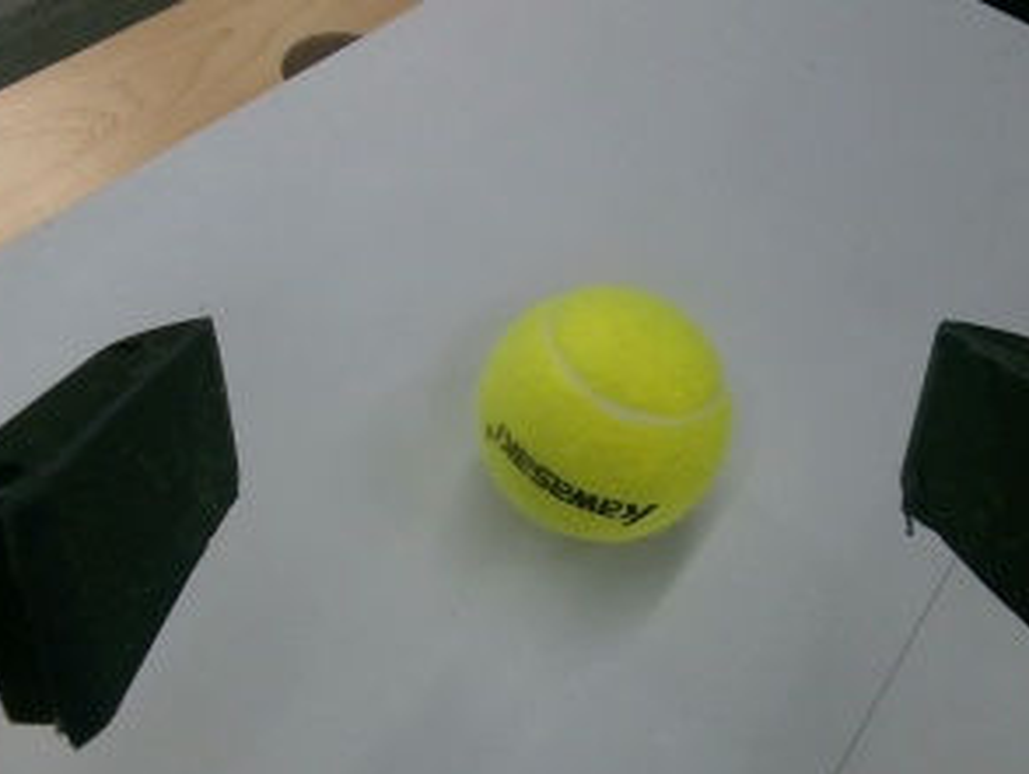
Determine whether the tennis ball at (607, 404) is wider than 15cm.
No.
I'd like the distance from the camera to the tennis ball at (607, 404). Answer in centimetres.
17.2cm.
